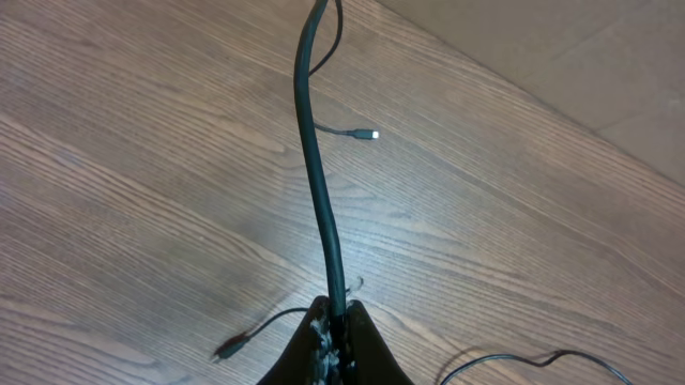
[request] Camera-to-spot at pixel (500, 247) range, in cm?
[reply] About 48.1 centimeters.
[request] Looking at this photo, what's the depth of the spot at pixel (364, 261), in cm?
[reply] About 44.2 centimeters.
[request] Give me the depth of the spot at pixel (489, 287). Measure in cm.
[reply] About 46.9 centimeters.
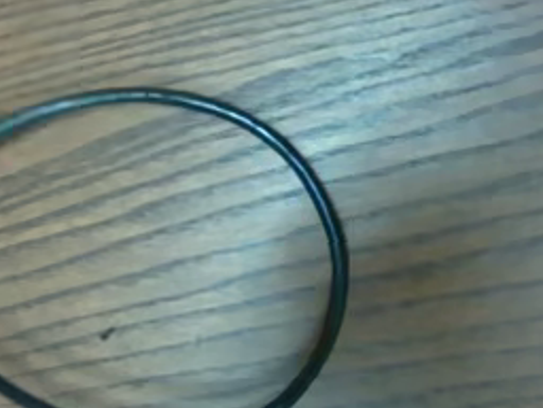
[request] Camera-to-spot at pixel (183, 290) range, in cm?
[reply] About 21.9 centimeters.
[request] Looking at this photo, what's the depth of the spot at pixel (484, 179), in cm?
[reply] About 20.4 centimeters.
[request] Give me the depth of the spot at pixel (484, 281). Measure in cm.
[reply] About 20.5 centimeters.
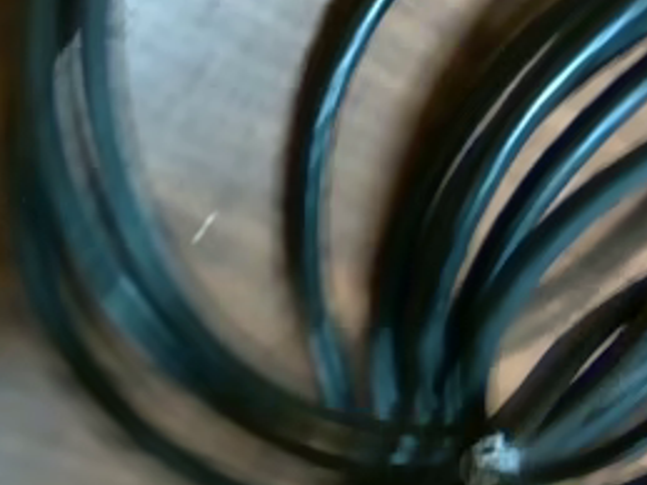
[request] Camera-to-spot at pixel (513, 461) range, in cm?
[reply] About 12.9 centimeters.
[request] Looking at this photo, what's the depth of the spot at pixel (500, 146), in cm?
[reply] About 11.0 centimeters.
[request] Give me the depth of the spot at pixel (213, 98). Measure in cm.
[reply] About 9.4 centimeters.
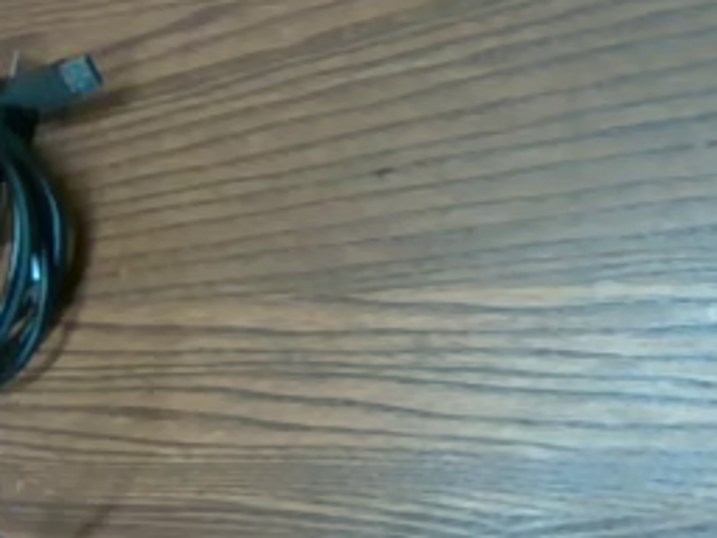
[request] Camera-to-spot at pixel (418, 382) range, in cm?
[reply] About 30.1 centimeters.
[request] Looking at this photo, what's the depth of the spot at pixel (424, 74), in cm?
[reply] About 32.6 centimeters.
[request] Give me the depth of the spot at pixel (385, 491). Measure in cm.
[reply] About 29.7 centimeters.
